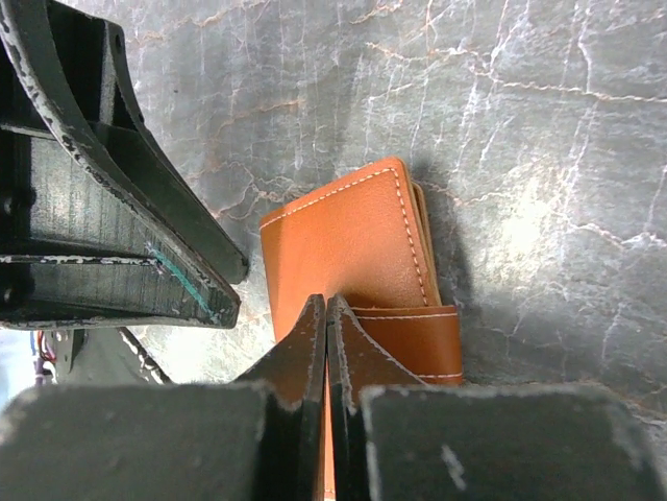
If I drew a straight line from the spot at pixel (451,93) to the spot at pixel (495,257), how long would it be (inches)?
Approximately 2.0 in.

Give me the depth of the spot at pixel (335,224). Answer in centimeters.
Approximately 15.1 cm.

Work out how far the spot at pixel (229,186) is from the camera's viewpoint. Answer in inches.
Approximately 8.6 in.

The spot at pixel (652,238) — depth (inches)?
Approximately 4.1 in.

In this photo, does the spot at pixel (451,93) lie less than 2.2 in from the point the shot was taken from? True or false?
False.

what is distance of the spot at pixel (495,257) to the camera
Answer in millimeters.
Approximately 129 mm.

